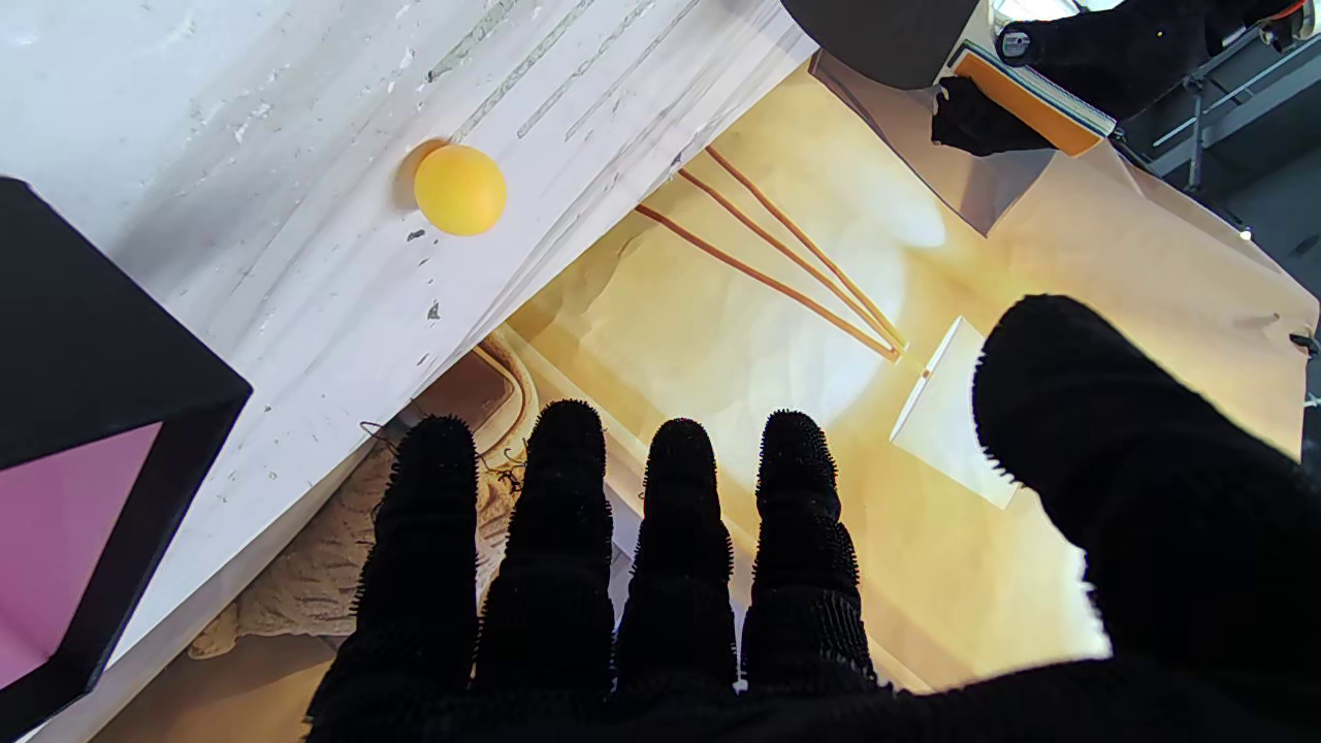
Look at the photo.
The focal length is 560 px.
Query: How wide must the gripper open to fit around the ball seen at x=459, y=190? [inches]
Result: About 1.6 inches.
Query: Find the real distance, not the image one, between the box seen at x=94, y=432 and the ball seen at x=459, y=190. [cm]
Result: Just about 17.4 centimeters.
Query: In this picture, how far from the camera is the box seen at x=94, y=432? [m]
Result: That's 0.096 meters.
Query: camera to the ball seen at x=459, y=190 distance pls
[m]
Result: Depth: 0.245 meters.
